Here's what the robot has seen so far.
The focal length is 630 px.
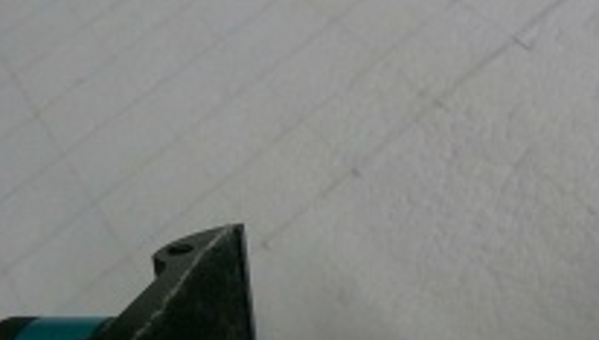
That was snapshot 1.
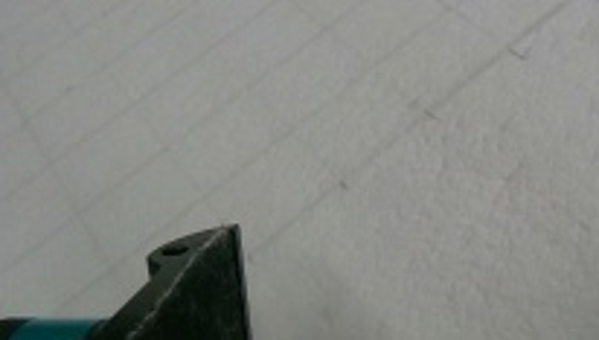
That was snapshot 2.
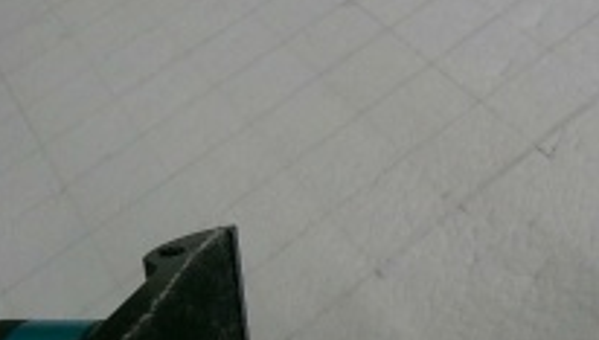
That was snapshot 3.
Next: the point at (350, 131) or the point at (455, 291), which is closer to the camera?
The point at (455, 291) is closest.
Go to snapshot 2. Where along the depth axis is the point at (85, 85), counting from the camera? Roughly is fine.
Roughly 18 centimeters from the viewpoint.
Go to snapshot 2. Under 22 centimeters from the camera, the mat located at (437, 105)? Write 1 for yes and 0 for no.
1
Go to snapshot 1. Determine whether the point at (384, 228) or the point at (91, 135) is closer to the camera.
The point at (384, 228) is in front.
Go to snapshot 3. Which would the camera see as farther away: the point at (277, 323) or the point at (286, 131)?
The point at (286, 131) lies farther out.
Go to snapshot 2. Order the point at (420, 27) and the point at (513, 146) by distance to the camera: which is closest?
The point at (513, 146).
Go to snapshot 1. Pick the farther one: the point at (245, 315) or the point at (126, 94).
The point at (126, 94) is deeper.
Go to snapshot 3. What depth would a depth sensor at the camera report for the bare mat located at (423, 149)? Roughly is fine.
Approximately 15 centimeters.
